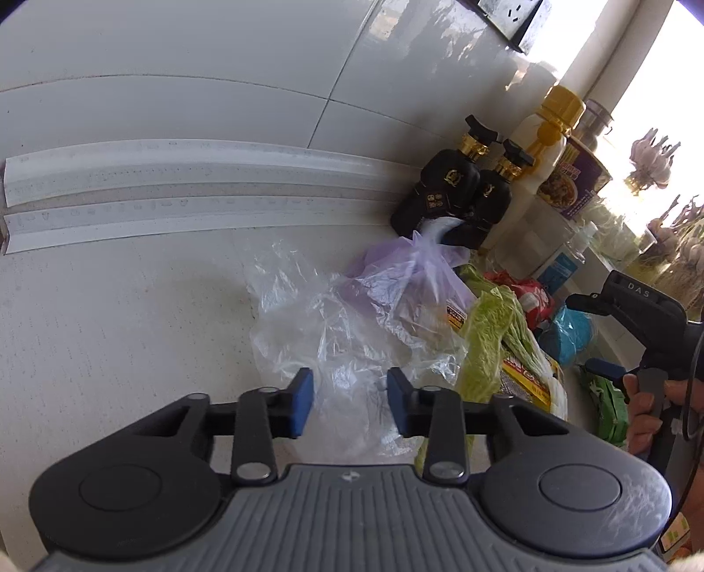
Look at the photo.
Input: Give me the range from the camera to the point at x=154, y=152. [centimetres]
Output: ~17.7 cm
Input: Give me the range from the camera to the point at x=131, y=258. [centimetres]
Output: ~18.2 cm
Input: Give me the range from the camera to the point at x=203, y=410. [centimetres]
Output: ~8.2 cm
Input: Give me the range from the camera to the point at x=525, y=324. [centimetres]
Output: ~26.9 cm
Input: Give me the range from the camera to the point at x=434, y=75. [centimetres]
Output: ~24.6 cm
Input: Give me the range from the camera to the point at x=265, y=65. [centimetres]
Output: ~17.7 cm
